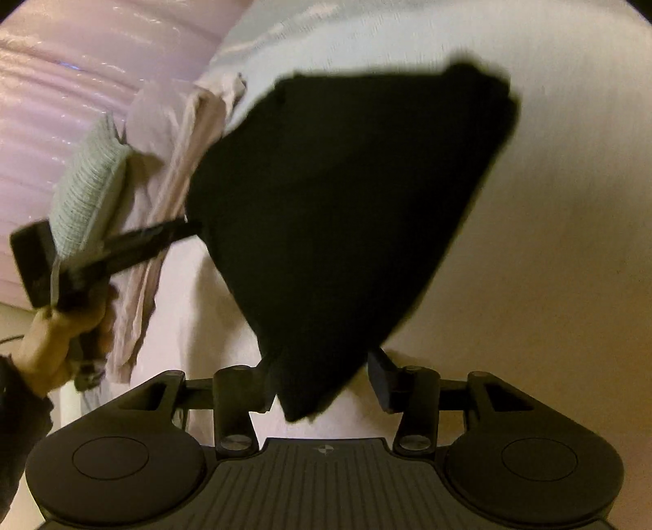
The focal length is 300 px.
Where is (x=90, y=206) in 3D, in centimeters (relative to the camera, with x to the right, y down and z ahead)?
(-46.3, -13.7, 48.4)

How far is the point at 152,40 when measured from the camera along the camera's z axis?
1033 mm

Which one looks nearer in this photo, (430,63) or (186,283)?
(430,63)

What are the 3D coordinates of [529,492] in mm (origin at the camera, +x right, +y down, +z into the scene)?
(37, 39, 34)

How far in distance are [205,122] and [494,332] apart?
0.572m

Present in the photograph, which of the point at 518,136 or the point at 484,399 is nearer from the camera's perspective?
the point at 484,399

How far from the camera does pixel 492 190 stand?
0.519 ft

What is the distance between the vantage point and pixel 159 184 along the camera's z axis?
0.533 meters

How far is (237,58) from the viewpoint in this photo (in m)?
0.617

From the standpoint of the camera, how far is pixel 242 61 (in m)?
0.579

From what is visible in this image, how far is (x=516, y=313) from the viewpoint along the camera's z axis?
136mm

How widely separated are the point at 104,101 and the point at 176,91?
1.114 m

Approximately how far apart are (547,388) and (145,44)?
1.814 metres

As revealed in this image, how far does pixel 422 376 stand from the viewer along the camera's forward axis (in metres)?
0.088

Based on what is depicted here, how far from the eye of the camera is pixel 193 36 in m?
1.138

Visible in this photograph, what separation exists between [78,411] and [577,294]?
1530mm

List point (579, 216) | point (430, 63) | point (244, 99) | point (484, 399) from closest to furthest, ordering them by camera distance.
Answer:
point (484, 399) < point (579, 216) < point (430, 63) < point (244, 99)

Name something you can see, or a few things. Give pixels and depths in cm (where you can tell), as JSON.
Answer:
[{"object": "curtain", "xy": [82, 61]}, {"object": "green ribbed cushion", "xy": [87, 183], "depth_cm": 46.4}]
